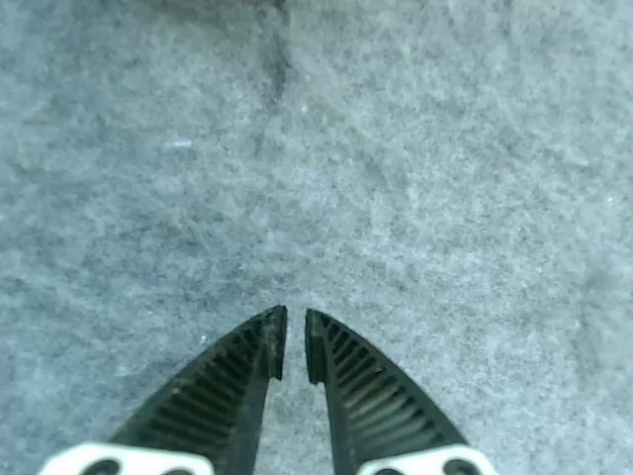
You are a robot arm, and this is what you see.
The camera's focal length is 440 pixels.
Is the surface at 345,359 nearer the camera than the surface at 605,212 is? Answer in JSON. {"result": true}
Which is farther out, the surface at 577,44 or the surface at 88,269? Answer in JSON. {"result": "surface at 577,44"}
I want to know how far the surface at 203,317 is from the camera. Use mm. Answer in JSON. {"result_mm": 125}
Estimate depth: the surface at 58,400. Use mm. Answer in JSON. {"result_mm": 117}
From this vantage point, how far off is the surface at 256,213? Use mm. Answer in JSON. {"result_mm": 130}
